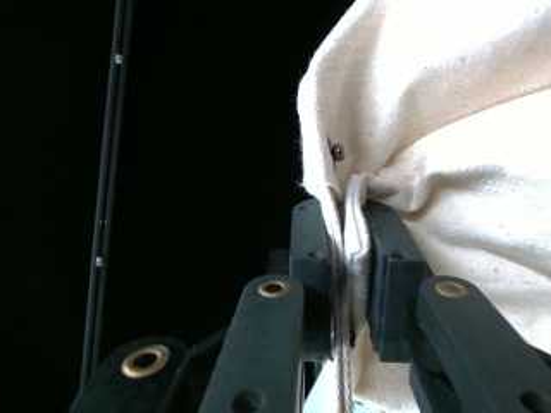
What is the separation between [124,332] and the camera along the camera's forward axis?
3.717ft

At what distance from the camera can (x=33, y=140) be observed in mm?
995

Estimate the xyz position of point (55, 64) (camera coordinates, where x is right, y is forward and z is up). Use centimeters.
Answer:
(-54.9, 98.6, 35.7)

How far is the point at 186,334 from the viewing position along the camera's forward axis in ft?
3.956

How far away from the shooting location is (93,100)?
3.350ft

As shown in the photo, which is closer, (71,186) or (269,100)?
(71,186)

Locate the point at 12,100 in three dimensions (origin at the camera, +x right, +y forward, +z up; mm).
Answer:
(-640, 971, 260)

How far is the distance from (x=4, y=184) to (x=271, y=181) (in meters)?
0.703

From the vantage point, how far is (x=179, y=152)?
1.118 m

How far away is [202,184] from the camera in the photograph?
3.786 ft

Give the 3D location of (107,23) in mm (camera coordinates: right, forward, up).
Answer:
(-433, 1007, 476)

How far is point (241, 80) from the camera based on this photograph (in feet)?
3.776

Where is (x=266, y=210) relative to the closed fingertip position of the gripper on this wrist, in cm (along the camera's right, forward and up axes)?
(-4.7, 112.0, -0.6)

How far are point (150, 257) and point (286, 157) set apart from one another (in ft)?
1.696

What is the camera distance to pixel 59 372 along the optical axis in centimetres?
109.5

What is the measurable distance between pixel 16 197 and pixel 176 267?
44.3cm

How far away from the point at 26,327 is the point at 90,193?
1.303ft

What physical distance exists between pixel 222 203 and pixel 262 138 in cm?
24.1

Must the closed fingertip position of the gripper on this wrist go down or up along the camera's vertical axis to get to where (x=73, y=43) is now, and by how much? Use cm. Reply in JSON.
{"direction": "up", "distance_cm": 42.1}

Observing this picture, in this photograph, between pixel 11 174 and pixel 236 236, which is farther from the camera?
pixel 236 236

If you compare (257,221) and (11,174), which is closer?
(11,174)

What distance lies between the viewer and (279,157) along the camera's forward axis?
48.10 inches

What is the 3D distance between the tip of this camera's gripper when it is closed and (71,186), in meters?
1.080

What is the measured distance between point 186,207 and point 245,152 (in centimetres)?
24.6
